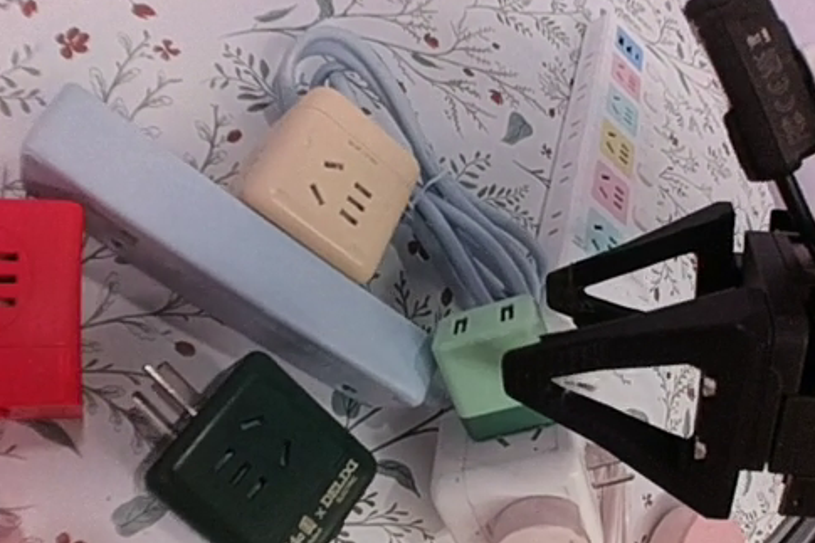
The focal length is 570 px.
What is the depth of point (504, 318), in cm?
20.6
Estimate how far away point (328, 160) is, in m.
0.192
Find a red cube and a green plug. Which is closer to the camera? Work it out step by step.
Red cube: pixel (10, 251), depth ≈ 12.2 cm
Green plug: pixel (473, 340), depth ≈ 20.1 cm
Comparison: 12.2 < 20.1
Answer: red cube
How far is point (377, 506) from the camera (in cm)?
23.6
